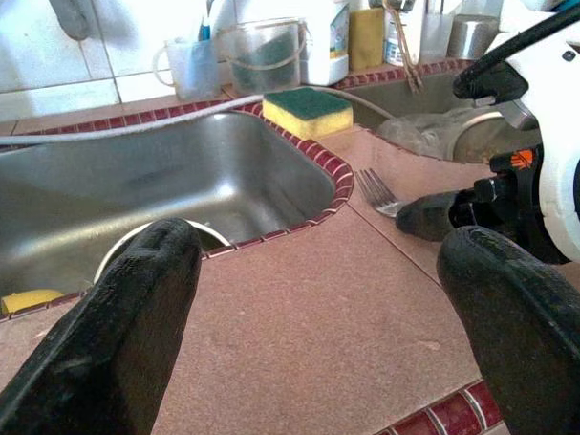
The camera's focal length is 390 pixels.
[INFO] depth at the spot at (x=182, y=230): 9.2 centimeters
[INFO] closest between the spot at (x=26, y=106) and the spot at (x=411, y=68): the spot at (x=26, y=106)
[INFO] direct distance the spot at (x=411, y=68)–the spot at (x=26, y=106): 58.5 centimeters
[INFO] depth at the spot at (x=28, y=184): 47.8 centimeters
